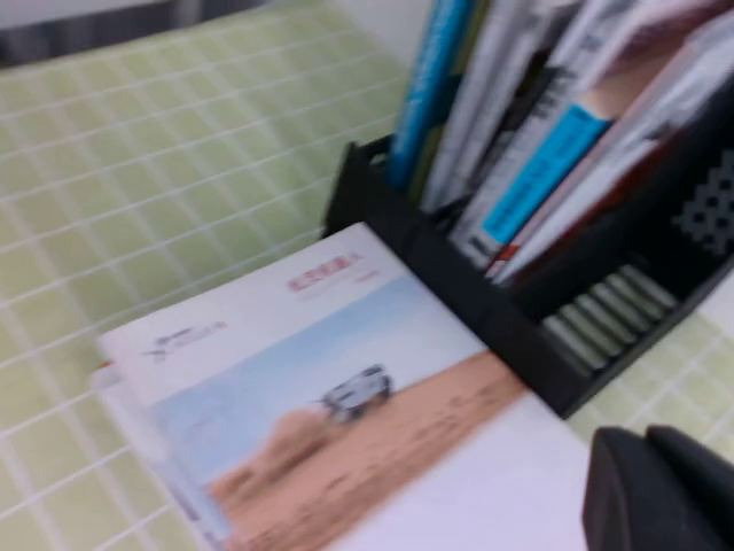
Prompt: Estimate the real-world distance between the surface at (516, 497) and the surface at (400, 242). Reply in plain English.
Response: As the crow flies, the surface at (516, 497) to the surface at (400, 242) is 18.5 centimetres.

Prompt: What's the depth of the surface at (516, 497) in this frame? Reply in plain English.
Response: The z-distance from the camera to the surface at (516, 497) is 39.5 centimetres.

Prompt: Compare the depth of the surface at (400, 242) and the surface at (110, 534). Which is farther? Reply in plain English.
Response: As for the surface at (400, 242) and the surface at (110, 534), the farther away is the surface at (400, 242).

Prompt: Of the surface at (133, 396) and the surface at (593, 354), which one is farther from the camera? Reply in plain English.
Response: Comparing the surface at (593, 354) with the surface at (133, 396), the object at greater depth is the surface at (593, 354).

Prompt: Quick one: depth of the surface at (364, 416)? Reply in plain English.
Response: The camera is separated from the surface at (364, 416) by 40.2 centimetres.

